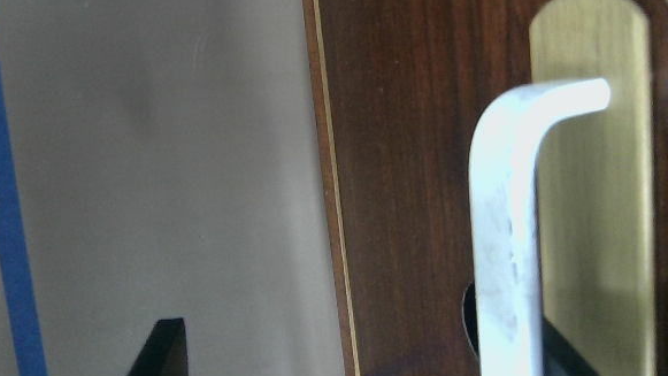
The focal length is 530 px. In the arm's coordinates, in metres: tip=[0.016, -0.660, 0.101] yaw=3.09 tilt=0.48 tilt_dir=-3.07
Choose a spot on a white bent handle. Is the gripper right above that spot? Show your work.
White bent handle: pixel (508, 237)
Spot straight below the gripper: (229, 248)
Offset right in the picture ≈ 0.014 m
Offset up in the picture ≈ 0.037 m
Picture right, in the arm's axes = (cos(yaw), sin(yaw)) = (cos(3.09), sin(3.09)) = (-0.999, 0.052)
Picture up, in the arm's axes = (-sin(yaw), cos(yaw)) = (-0.052, -0.999)
Move = offset right * picture right + offset up * picture up = 0.014 * (-0.999, 0.052) + 0.037 * (-0.052, -0.999) = (-0.016, -0.036) m
Goal = tip + move = (0.016, -0.660) + (-0.016, -0.036) = (0.000, -0.696) m
Length of the move = sqrt((-0.016)^2 + (-0.036)^2) = 0.039 m
Lined up (within 0.02 m)? 0.039 >= 0.02, so no
